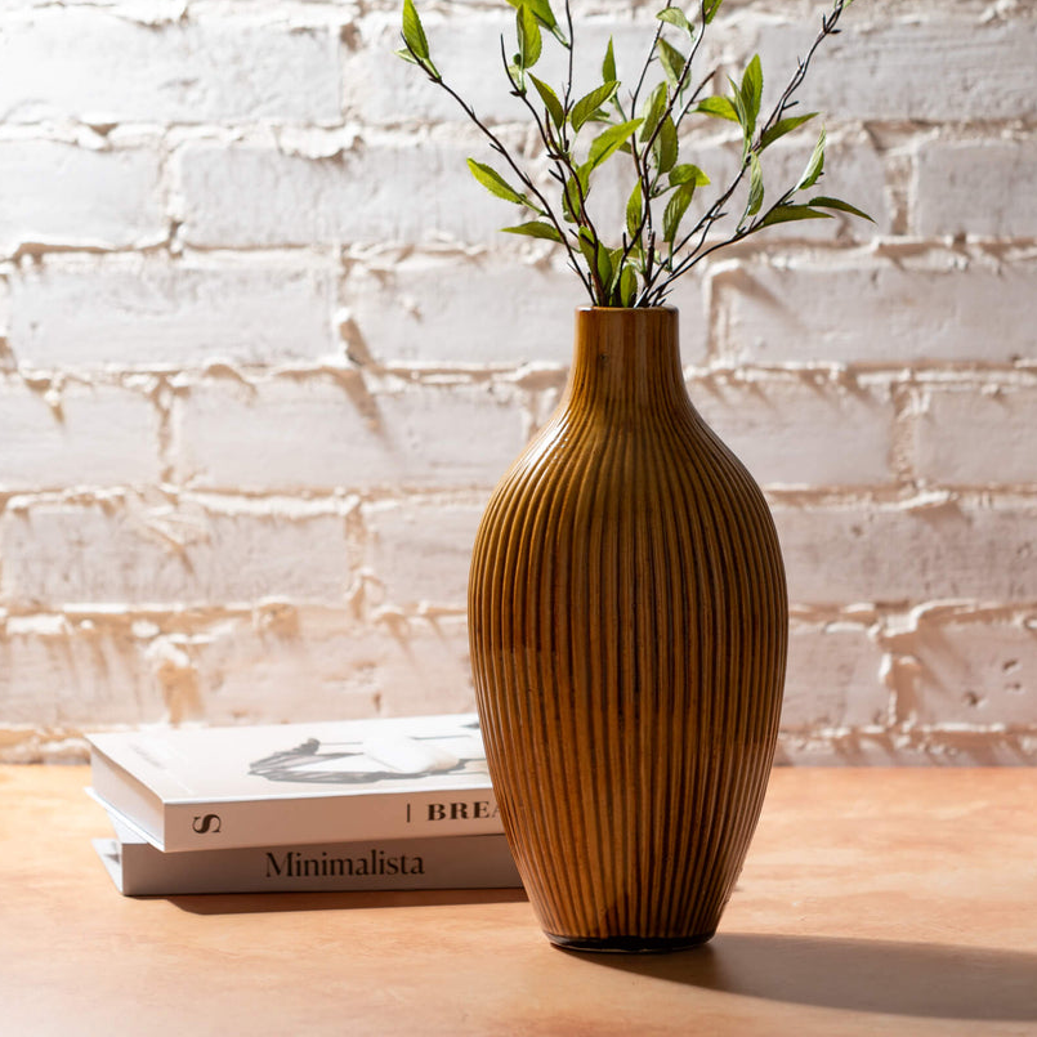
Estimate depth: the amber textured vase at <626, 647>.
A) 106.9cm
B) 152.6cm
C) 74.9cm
A
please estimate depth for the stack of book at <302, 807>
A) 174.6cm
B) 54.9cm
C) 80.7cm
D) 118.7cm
D
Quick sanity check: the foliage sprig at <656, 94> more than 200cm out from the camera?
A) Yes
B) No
B
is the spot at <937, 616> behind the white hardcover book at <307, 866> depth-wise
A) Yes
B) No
A
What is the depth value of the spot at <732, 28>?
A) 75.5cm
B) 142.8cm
B
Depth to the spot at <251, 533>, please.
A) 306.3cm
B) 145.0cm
B
